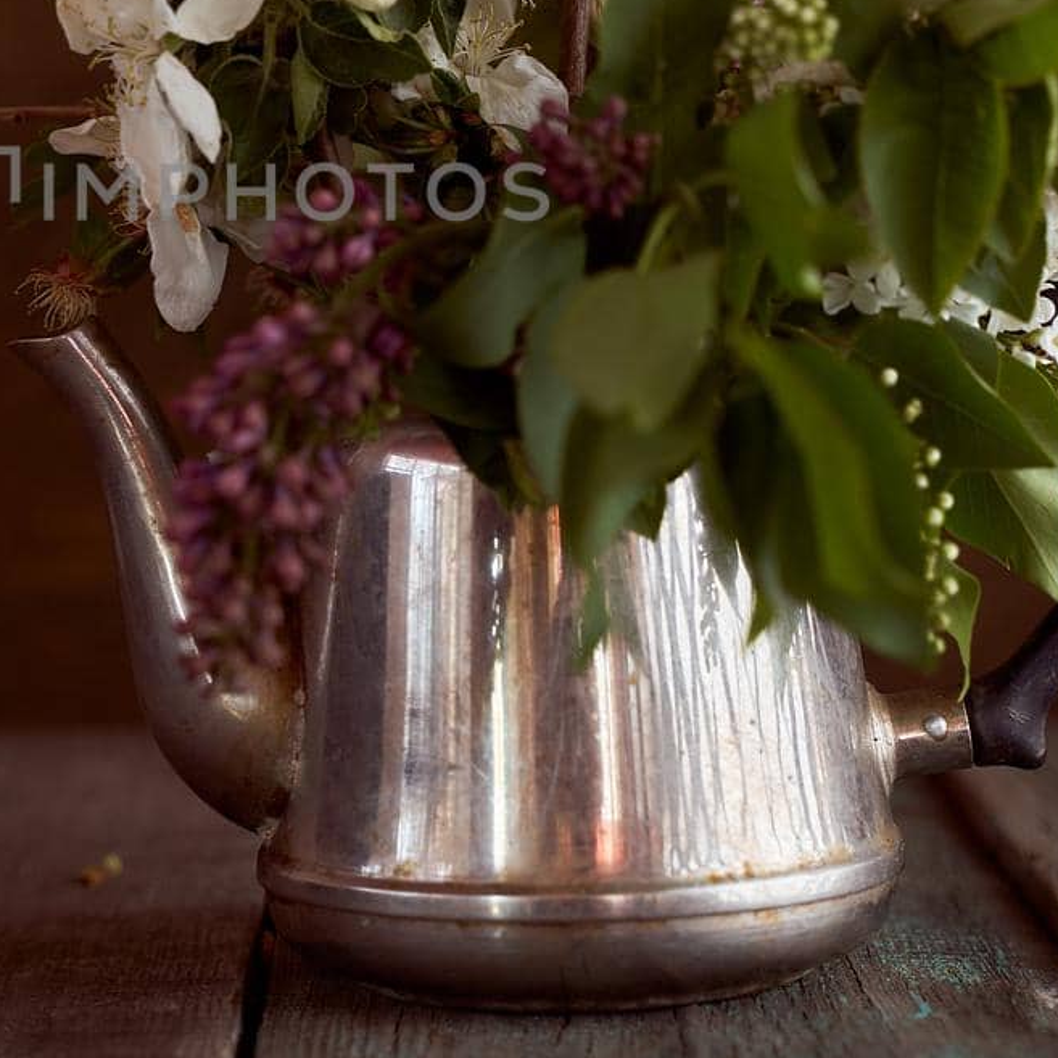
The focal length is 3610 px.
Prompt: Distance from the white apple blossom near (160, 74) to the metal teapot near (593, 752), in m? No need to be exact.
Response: about 0.15 meters

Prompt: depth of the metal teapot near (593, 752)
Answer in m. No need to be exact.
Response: about 0.67 meters

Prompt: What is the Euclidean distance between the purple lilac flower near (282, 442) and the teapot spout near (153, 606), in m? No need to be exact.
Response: about 0.13 meters

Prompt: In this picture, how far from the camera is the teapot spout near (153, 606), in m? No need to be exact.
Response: about 0.74 meters

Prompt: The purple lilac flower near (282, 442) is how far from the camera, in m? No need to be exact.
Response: about 0.62 meters

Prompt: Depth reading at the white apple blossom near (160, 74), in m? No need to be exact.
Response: about 0.67 meters

